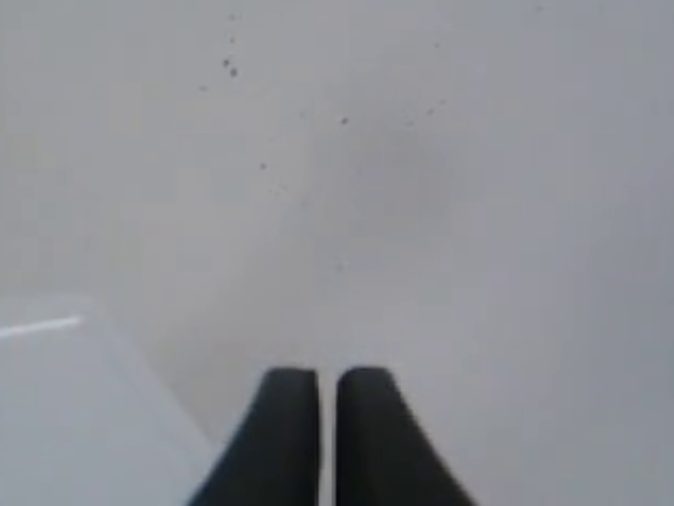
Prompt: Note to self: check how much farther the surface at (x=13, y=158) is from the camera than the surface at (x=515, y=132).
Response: Roughly 17.0 cm farther from the camera.

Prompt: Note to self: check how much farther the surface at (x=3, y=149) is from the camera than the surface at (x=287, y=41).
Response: Roughly 11.8 cm farther from the camera.

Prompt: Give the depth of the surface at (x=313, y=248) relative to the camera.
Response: Approximately 70.7 cm.

